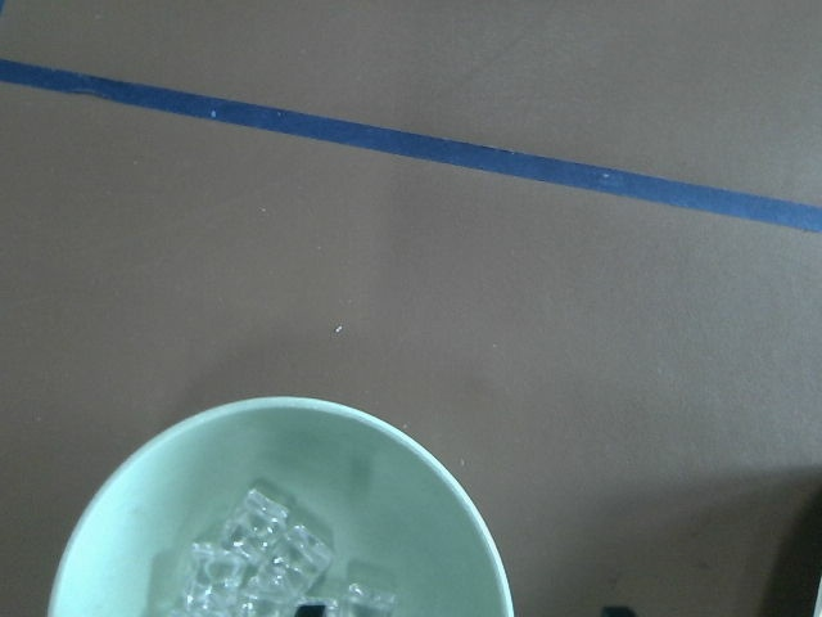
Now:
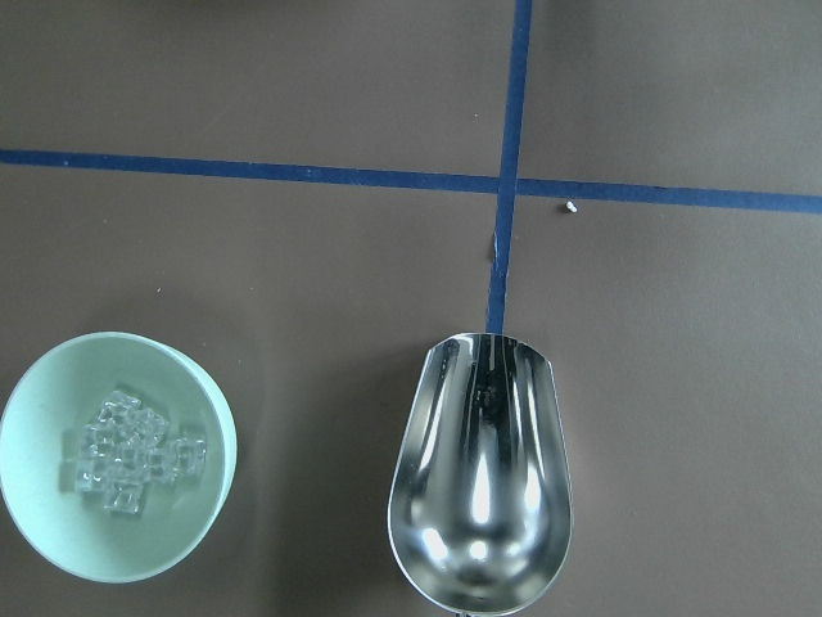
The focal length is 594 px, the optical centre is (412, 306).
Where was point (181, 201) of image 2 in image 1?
[393, 195]
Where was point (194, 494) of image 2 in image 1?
out of view
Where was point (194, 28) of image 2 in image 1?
out of view
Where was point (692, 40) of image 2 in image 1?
out of view
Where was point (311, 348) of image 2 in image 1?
[585, 456]
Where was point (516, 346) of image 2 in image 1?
out of view
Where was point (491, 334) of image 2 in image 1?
out of view
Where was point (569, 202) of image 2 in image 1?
out of view
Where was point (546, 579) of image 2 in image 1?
out of view
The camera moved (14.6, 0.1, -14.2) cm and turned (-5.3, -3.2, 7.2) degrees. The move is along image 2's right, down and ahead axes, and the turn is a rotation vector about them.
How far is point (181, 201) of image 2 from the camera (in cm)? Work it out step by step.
In image 1: (393, 195)
Lens distortion: small
Without the rotation = (393, 195) rotated by (5.3, 3.2, -7.2) degrees = (409, 138)
Shift in x = 409 − 181 = 228 px
Pixels from centre = 409 − 412 = -3 px
Depth = (focal length × move right − pixels from centre × move ahead) ÷ shift = (594 × 14.6 − (-3) × (-14.2)) ÷ 228 = (8672.4 − 42.6) ÷ 228 = 8629.8 ÷ 228 = 37.8 cm
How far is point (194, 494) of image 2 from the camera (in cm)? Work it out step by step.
In image 1: out of view, so can't triangulate
Depth ≈ 36.3 cm
